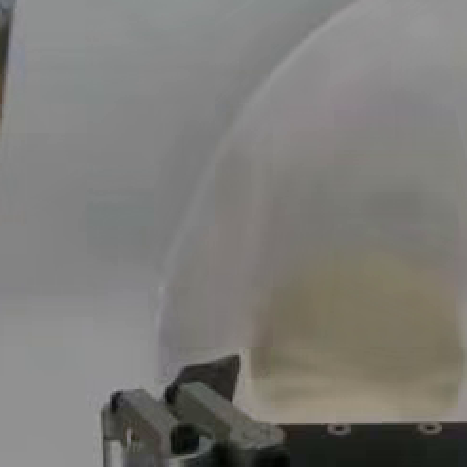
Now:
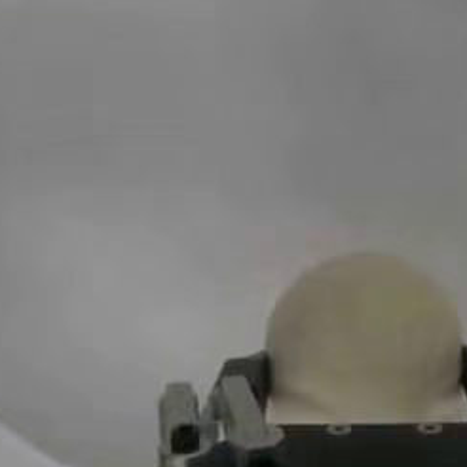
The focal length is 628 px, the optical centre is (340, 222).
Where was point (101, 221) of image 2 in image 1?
[369, 397]
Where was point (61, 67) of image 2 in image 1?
[360, 237]
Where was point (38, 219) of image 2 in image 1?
[309, 389]
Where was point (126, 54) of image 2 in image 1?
[424, 228]
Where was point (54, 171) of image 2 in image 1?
[333, 342]
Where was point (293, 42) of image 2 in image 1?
out of view
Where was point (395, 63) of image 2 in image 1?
out of view
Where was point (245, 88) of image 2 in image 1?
out of view
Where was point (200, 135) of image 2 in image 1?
out of view
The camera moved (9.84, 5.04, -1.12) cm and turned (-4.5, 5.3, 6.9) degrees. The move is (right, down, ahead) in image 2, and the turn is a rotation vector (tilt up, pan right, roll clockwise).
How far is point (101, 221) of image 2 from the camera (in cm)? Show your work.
Same point in image 1: (369, 397)
Lens distortion: small
With the camera's turn undone = (369, 397) rotated by (4.5, -5.3, -6.9) degrees = (328, 344)
Disparity in x = 328 - 101 = 227 px
Pixels from centre = 328 - 340 = -12 px
Depth = (focal length * move right - pixels from centre * move ahead) / disparity = (628 * 9.84 - (-12) * (-1.12)) / 227 = (6179.52 - 13.44) / 227 = 6166.08 / 227 = 27.2 cm
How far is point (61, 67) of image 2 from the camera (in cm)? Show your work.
Same point in image 1: (360, 237)
Lens distortion: small
With the camera's turn undone = (360, 237) rotated by (4.5, -5.3, -6.9) degrees = (301, 189)
Disparity in x = 301 - 61 = 240 px
Pixels from centre = 301 - 340 = -39 px
Depth = (focal length * move right - pixels from centre * move ahead) / disparity = (628 * 9.84 - (-39) * (-1.12)) / 240 = (6179.52 - 43.68) / 240 = 6135.84 / 240 = 25.6 cm
